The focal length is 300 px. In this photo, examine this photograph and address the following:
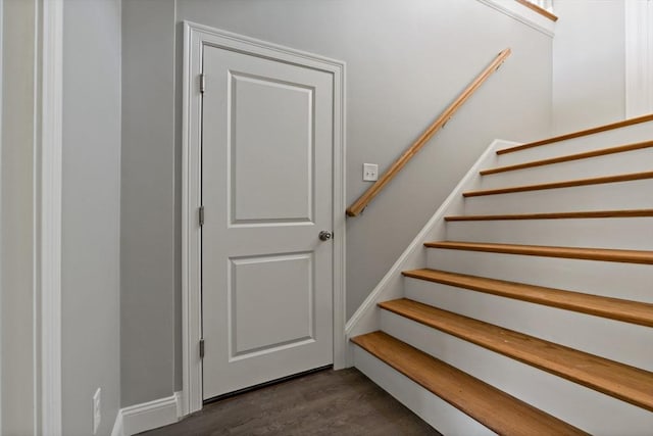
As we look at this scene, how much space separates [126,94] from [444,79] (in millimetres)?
2242

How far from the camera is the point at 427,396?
4.54ft

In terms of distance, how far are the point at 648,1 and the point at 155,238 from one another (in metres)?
4.33

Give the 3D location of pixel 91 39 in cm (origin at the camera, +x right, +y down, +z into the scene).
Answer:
(-76, -57, 96)

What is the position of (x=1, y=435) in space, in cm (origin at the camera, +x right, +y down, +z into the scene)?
(-65, 44, 60)

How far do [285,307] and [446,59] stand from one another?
232cm

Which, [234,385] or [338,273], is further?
[338,273]

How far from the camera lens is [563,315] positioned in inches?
51.0

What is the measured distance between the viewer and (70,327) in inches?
31.3

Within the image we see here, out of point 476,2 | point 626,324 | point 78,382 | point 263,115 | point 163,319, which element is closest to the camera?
point 78,382

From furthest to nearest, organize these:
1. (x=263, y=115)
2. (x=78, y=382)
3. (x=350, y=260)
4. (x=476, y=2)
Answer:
(x=476, y=2) → (x=350, y=260) → (x=263, y=115) → (x=78, y=382)

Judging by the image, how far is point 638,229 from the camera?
1.43 meters

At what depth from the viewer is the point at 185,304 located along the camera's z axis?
148 centimetres

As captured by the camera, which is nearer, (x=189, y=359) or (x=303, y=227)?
(x=189, y=359)

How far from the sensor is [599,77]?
9.70 feet

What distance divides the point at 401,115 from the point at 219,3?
1.34 metres

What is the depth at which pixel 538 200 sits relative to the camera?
2006 mm

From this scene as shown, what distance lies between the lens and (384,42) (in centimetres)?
213

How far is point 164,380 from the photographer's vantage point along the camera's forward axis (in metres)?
1.43

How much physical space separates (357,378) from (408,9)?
8.55ft

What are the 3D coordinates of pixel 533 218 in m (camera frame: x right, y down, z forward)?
(1.29, 0.00, 1.86)

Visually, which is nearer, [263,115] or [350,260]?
[263,115]

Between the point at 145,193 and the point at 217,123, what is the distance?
0.51 m
